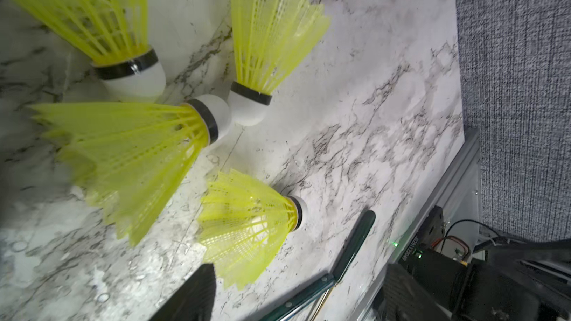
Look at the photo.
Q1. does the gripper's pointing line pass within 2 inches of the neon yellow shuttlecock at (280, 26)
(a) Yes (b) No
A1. b

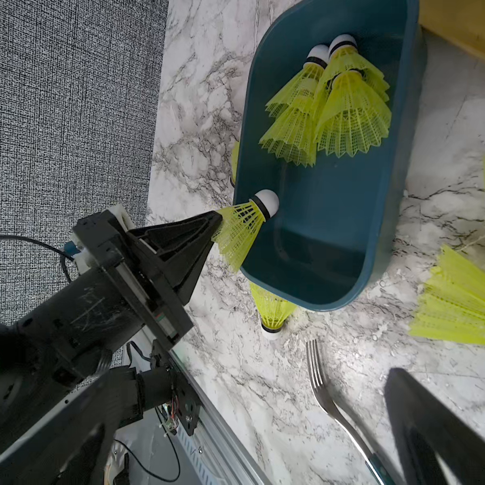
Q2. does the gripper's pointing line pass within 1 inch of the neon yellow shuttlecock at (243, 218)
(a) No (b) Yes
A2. b

